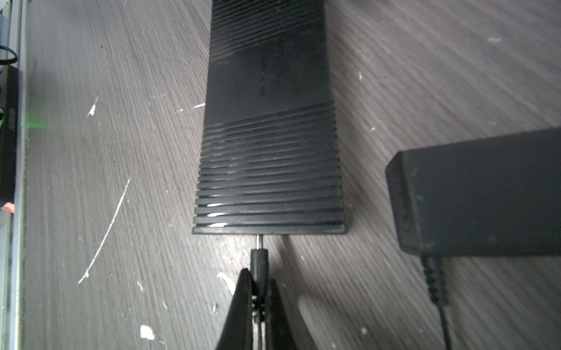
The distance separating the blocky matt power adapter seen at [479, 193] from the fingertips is 8.8cm.
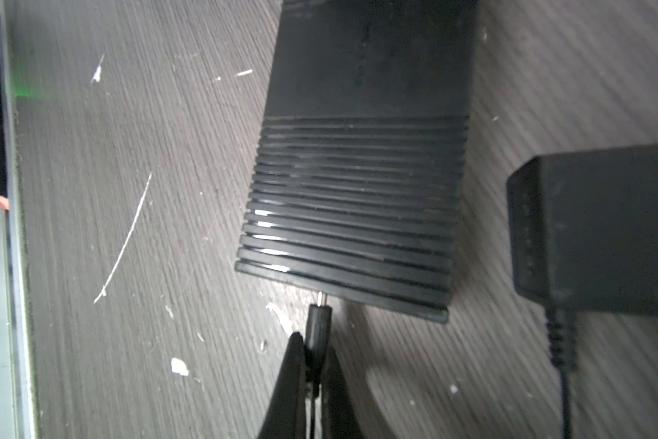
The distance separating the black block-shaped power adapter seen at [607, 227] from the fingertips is 8.8cm.
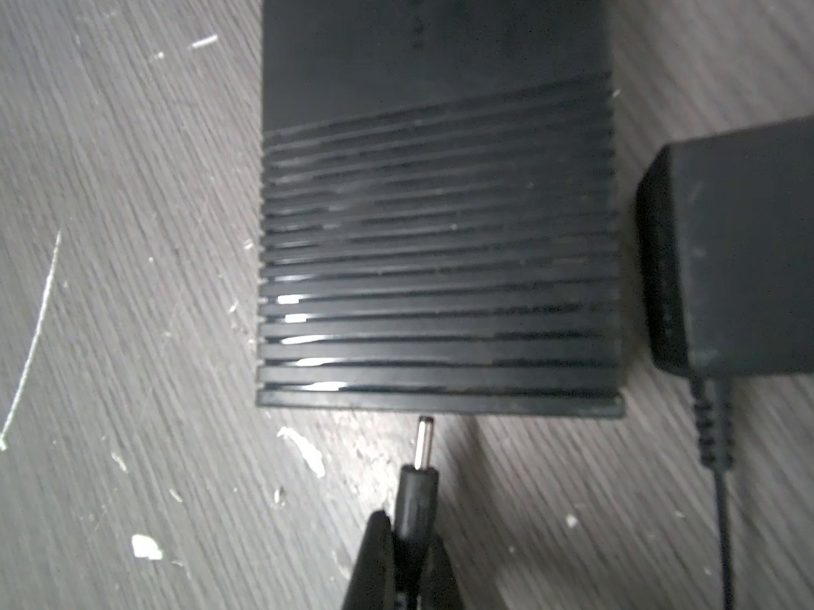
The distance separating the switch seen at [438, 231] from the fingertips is 6.7cm.
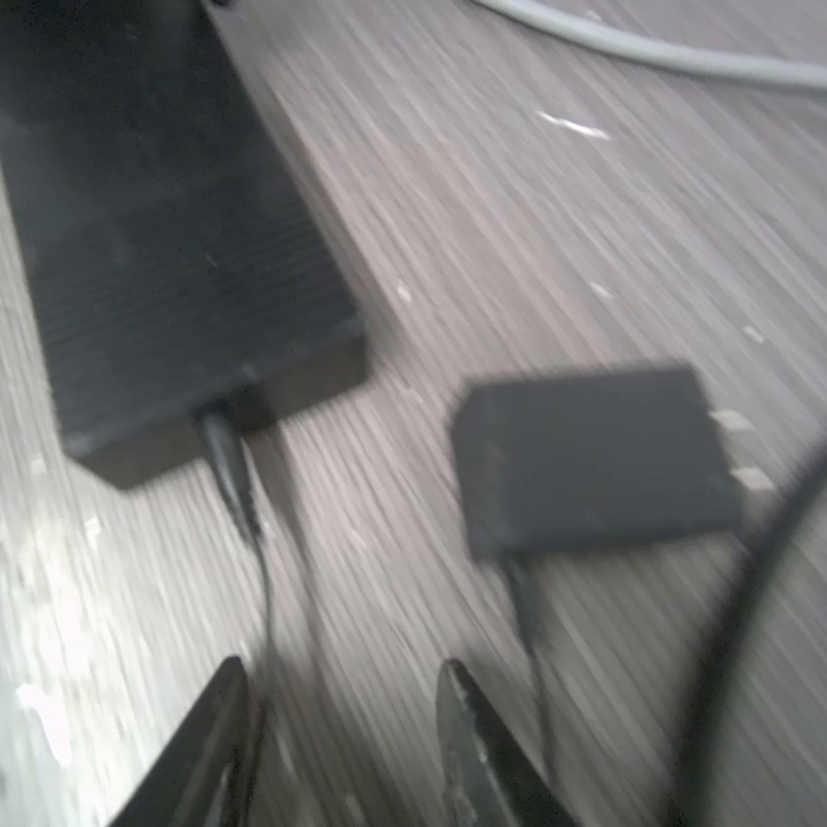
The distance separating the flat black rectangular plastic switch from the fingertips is 10.6cm.
